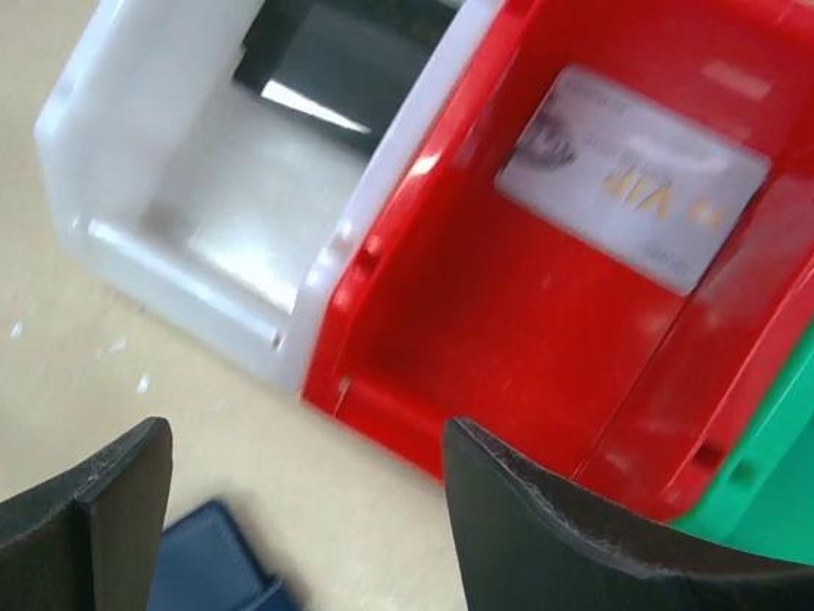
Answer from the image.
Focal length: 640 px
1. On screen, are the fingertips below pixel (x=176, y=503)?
no
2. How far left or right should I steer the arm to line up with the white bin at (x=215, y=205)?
4.2 cm left
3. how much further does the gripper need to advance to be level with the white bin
15.4 cm
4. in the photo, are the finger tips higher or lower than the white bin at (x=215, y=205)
lower
